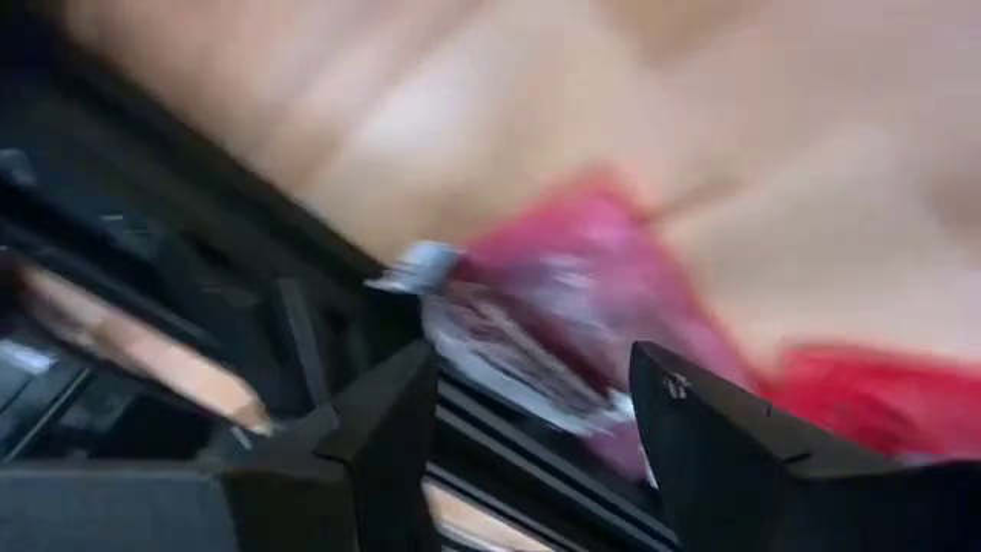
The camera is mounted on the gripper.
From the jaws, the brown-and-silver bar at (462, 308) is off to the left as seen in the photo.
To get the pink-red packet at (613, 292) to the position of the brown-and-silver bar at (462, 308), move it in camera terms 3.8 cm left, 0.5 cm down and 0.6 cm forward.
